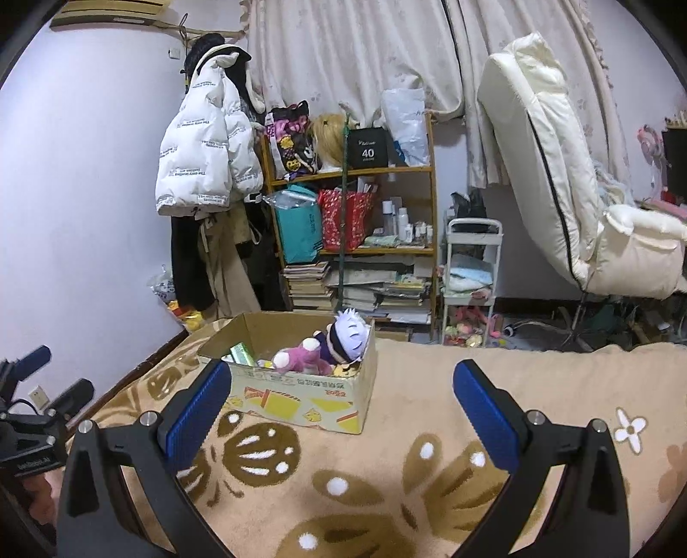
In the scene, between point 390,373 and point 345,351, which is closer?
point 345,351

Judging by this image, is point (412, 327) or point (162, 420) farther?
point (412, 327)

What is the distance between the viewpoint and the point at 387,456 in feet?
0.944

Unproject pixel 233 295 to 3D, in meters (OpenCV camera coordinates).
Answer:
(-0.523, 0.050, 1.198)

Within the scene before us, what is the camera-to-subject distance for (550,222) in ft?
1.791

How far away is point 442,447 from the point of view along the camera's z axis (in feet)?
0.936

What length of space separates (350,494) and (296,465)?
8.2 cm

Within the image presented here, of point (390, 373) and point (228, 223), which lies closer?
point (390, 373)

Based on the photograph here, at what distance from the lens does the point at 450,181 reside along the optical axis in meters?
1.100

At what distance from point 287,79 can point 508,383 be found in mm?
1457

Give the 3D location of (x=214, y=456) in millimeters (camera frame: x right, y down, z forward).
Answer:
(-184, 246, 290)

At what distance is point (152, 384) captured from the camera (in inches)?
16.67

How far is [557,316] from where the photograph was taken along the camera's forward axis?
1.019 m

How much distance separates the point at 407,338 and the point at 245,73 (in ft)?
4.920

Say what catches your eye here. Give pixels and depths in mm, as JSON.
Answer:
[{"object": "doll", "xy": [350, 337], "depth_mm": 367}, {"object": "pink plush", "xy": [301, 359], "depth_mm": 312}, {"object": "box", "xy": [301, 395], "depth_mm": 308}]

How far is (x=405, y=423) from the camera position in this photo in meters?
0.335

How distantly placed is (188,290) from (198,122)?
0.718m

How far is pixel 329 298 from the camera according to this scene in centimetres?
119.5
